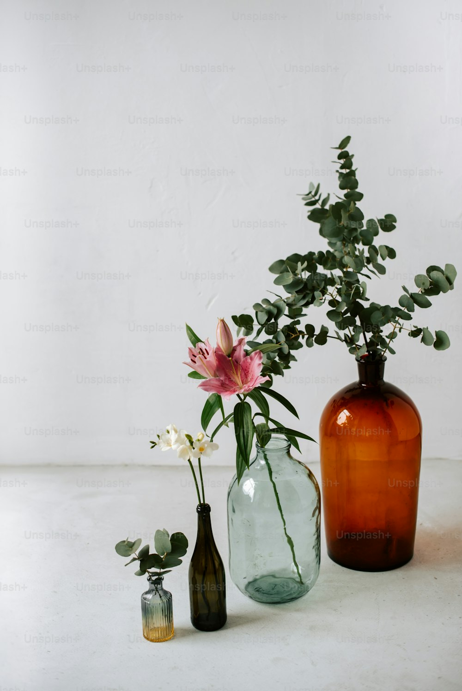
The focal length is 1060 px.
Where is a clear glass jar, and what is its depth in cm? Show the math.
Position in the image: (275, 527)
Opposite edges: (273, 601), (276, 437)
Span in pixels = √((276 − 273)² + (601 − 437)²) = 164 px
Physical span ≈ 35.3 cm
Distance from the camera = focal length × physical span ÷ span in pixels = 1060 × 35.3 ÷ 164 = 228.2 cm
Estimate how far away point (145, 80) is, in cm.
299.9
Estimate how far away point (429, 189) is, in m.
3.011
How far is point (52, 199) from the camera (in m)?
3.077
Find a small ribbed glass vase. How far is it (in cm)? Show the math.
Position in the image: (157, 611)
Opposite edges: (155, 575), (158, 642)
Span in pixels = √((158 − 155)² + (642 − 575)²) = 67 px
Physical span ≈ 13.7 cm
Distance from the camera = focal length × physical span ÷ span in pixels = 1060 × 13.7 ÷ 67 = 216.7 cm
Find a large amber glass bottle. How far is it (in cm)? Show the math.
Position in the image: (369, 472)
Opposite edges: (367, 358), (369, 569)
Span in pixels = √((369 − 367)² + (569 − 358)²) = 211 px
Physical span ≈ 47.9 cm
Distance from the camera = focal length × physical span ÷ span in pixels = 1060 × 47.9 ÷ 211 = 240.6 cm
